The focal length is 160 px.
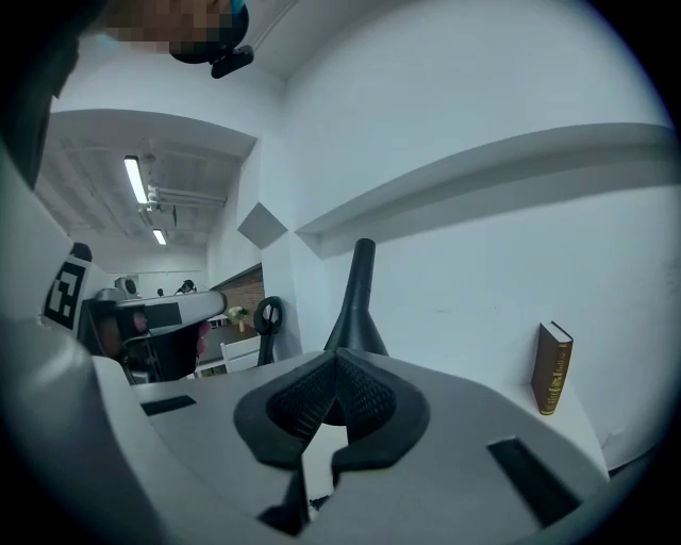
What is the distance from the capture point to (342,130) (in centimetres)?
56.1

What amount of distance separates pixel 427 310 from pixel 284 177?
0.952 metres

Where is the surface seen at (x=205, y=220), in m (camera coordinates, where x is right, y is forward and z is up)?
(-3.568, 3.473, 1.309)

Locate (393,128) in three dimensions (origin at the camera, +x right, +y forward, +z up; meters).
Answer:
(0.179, 0.419, 0.472)

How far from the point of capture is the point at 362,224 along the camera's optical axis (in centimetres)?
71.0

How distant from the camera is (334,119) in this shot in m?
0.584

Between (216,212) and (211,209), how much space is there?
164 millimetres

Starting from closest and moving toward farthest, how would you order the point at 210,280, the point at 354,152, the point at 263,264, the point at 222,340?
1. the point at 354,152
2. the point at 263,264
3. the point at 222,340
4. the point at 210,280

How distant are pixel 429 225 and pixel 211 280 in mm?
5274

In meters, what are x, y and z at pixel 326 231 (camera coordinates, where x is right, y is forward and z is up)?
(-0.074, 0.869, 0.211)

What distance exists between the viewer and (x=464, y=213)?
0.437m

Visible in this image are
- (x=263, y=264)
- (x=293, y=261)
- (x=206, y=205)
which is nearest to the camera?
(x=293, y=261)

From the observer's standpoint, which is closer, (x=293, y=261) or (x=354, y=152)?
(x=354, y=152)

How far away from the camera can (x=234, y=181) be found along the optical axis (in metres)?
2.071

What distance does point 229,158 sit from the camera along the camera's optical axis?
1.867m

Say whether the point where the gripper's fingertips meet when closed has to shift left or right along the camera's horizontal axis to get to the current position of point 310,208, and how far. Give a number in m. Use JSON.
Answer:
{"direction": "left", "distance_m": 0.128}

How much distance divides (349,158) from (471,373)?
903 mm

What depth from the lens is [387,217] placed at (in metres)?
0.625

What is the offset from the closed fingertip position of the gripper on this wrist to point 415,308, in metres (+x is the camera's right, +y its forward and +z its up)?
(0.288, 0.448, -0.089)

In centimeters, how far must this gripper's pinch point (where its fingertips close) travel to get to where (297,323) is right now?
70.1

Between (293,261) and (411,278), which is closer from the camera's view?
(411,278)

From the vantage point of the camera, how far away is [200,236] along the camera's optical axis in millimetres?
4201

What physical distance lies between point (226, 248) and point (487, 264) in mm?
2984

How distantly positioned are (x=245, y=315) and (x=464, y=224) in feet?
6.749

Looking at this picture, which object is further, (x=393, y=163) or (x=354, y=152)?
(x=354, y=152)

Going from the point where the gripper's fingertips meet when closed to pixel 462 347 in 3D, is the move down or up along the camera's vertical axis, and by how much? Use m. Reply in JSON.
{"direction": "down", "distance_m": 0.211}

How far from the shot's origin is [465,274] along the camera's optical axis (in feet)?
1.450
